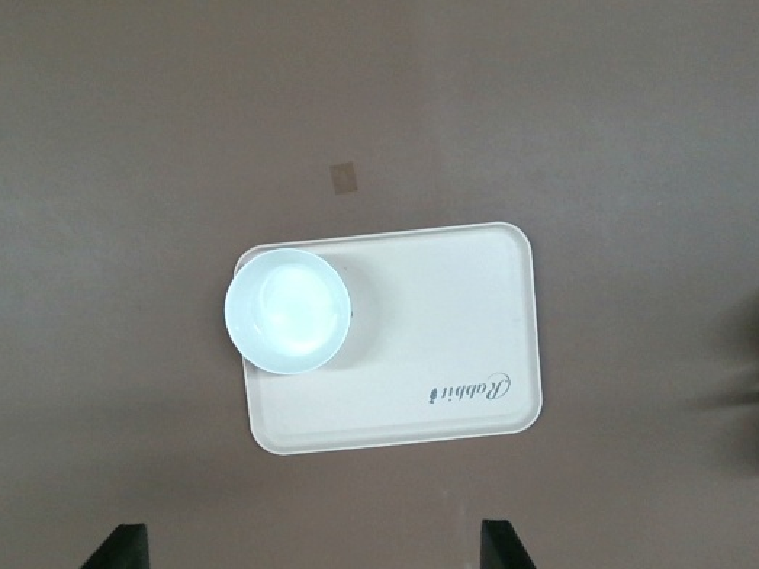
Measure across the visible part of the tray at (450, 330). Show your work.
Physical span ≈ 21.9 cm
Edges: (380, 235), (400, 443)
Apparent span = √((400 − 380)² + (443 − 235)²) = 209 px
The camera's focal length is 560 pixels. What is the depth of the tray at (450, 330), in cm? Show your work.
Distance = focal length × physical span / apparent span = 560 × 21.9 / 209 = 58.7 cm
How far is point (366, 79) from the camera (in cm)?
56.9
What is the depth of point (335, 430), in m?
0.595
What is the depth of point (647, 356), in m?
0.588
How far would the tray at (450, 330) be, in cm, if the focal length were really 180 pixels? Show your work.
Distance = focal length × physical span / apparent span = 180 × 21.9 / 209 = 18.9 cm
